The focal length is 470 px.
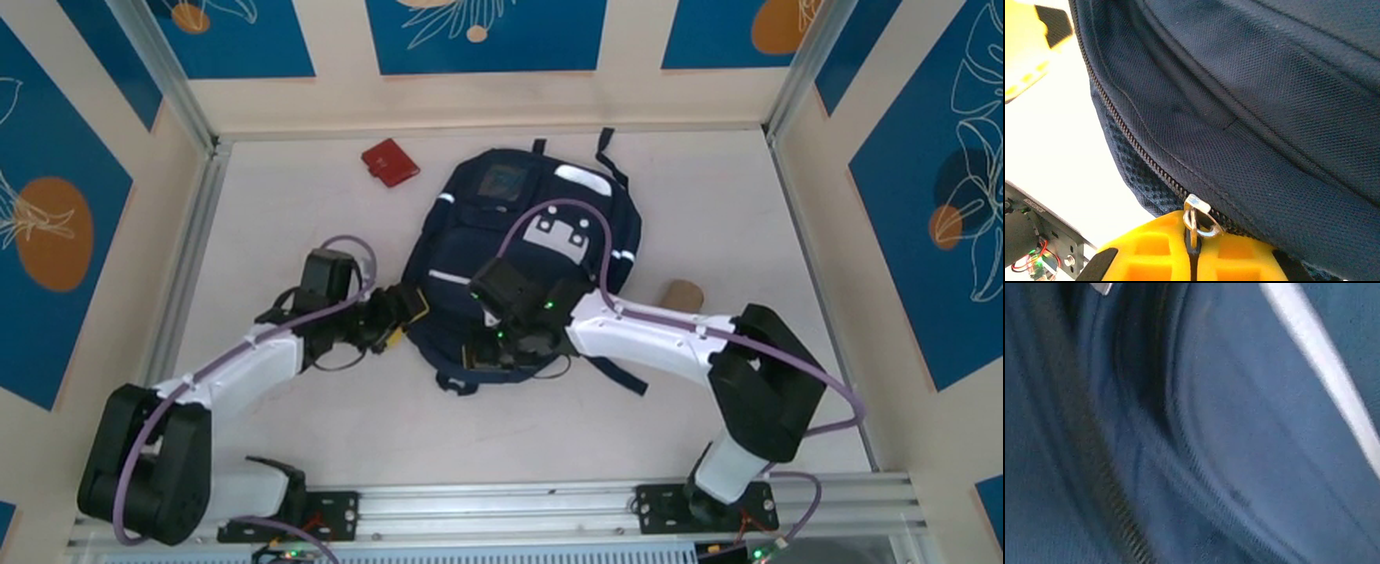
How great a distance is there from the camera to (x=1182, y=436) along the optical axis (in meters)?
0.130

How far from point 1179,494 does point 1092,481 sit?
53mm

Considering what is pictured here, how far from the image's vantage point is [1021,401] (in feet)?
0.311

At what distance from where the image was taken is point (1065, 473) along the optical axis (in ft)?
0.309

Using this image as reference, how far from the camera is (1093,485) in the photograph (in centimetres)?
9.3

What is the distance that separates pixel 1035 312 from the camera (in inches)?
3.44

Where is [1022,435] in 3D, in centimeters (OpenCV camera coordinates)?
(-3.6, 0.2, 9.7)

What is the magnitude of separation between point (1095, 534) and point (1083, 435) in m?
0.022

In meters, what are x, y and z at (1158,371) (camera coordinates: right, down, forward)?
(-0.009, -0.013, 0.123)

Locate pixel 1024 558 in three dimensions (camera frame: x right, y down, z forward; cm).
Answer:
(-3.9, 3.1, 10.4)

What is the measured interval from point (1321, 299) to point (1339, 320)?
0.047ft

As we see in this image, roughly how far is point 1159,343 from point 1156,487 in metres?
0.043

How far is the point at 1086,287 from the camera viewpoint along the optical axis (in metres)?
0.115

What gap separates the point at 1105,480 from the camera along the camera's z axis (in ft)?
0.305

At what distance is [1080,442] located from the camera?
0.091m

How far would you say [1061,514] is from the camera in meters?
0.099
